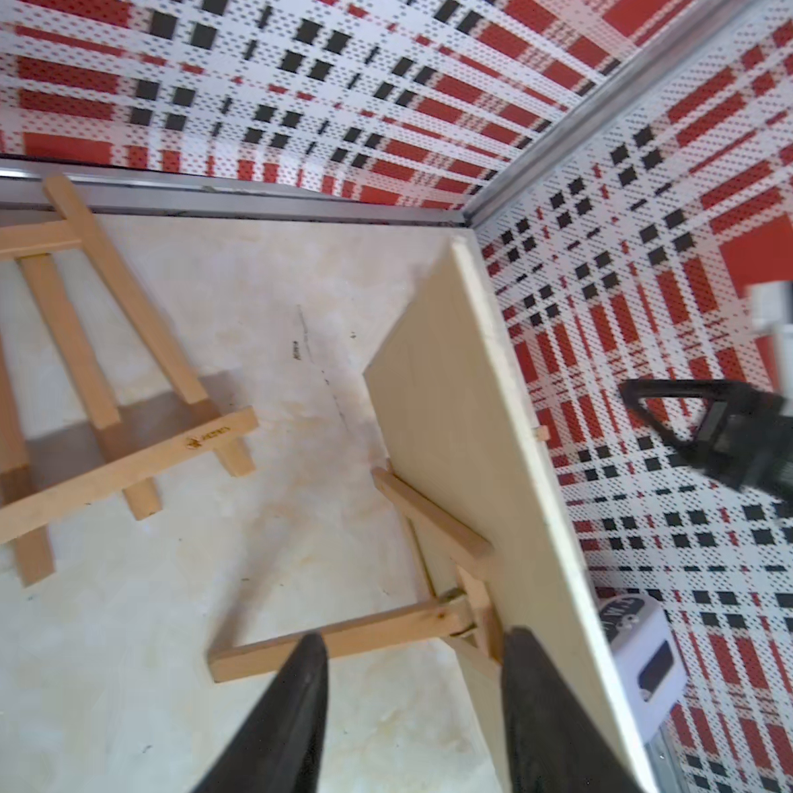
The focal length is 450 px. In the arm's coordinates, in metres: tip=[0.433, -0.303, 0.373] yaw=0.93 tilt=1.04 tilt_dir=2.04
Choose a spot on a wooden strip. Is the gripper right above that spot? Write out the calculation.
Wooden strip: at (41, 508)
Going straight down, the gripper lands at: (144, 623)
Error right in the image ≈ -0.082 m
Error up in the image ≈ 0.067 m
Image right, in the arm's axes = (cos(yaw), sin(yaw)) = (cos(0.93), sin(0.93)) = (0.598, 0.802)
Image up, in the arm's axes = (-sin(yaw), cos(yaw)) = (-0.802, 0.598)
Move = error right * image right + error up * image up = -0.082 * (0.598, 0.802) + 0.067 * (-0.802, 0.598) = (-0.103, -0.026) m
Target = tip + move = (0.433, -0.303) + (-0.103, -0.026) = (0.330, -0.329) m
Length of the move = sqrt((-0.103)^2 + (-0.026)^2) = 0.106 m
Lined up (within 0.02 m)? 0.106 >= 0.02, so no
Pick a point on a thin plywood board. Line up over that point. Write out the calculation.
Thin plywood board: at (449, 399)
Going straight down, the gripper lands at: (144, 623)
Error right in the image ≈ 0.093 m
Error up in the image ≈ 0.112 m
Image right, in the arm's axes = (cos(yaw), sin(yaw)) = (cos(0.93), sin(0.93)) = (0.598, 0.802)
Image up, in the arm's axes = (-sin(yaw), cos(yaw)) = (-0.802, 0.598)
Move = error right * image right + error up * image up = 0.093 * (0.598, 0.802) + 0.112 * (-0.802, 0.598) = (-0.034, 0.142) m
Target = tip + move = (0.433, -0.303) + (-0.034, 0.142) = (0.399, -0.161) m
Length of the move = sqrt((-0.034)^2 + 0.142^2) = 0.146 m
Lined up before moving (within 0.02 m)? 0.146 >= 0.02, so no
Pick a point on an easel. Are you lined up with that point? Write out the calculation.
Easel: at (23, 242)
Going straight down, the gripper lands at: (144, 623)
Error right in the image ≈ -0.142 m
Error up in the image ≈ 0.250 m
Image right, in the arm's axes = (cos(yaw), sin(yaw)) = (cos(0.93), sin(0.93)) = (0.598, 0.802)
Image up, in the arm's axes = (-sin(yaw), cos(yaw)) = (-0.802, 0.598)
Move = error right * image right + error up * image up = -0.142 * (0.598, 0.802) + 0.250 * (-0.802, 0.598) = (-0.285, 0.036) m
Target = tip + move = (0.433, -0.303) + (-0.285, 0.036) = (0.148, -0.267) m
Length of the move = sqrt((-0.285)^2 + 0.036^2) = 0.287 m
Lined up (within 0.02 m)? 0.287 >= 0.02, so no
